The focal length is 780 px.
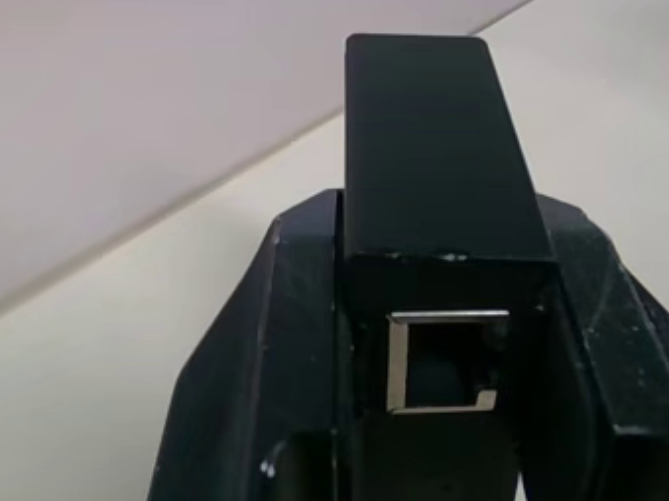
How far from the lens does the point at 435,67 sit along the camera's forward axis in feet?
0.282

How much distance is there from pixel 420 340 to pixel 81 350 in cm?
11.0

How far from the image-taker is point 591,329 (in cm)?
6.5

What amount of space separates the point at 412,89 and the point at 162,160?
0.141 meters

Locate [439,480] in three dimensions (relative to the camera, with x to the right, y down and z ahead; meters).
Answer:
(0.011, 0.023, 0.079)

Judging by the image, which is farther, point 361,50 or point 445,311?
point 361,50

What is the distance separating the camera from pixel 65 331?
6.57 inches

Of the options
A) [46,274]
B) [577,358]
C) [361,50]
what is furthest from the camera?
[46,274]

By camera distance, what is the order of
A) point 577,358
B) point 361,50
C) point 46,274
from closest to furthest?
point 577,358, point 361,50, point 46,274

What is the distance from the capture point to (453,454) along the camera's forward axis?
0.077m

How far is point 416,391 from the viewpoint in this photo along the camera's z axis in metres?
0.073

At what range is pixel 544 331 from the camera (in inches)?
2.73

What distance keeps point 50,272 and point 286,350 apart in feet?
0.435

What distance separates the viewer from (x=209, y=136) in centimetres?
22.0

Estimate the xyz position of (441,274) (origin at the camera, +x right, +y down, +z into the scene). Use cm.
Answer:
(0.9, 0.2, 6.5)

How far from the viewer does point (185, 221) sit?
0.635ft

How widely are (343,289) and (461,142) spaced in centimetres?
2.0

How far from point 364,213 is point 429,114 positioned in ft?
0.056

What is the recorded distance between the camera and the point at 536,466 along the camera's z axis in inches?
2.85

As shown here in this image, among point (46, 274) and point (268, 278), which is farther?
point (46, 274)

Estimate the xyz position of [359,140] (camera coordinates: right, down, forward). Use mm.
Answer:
(2, -11, 77)
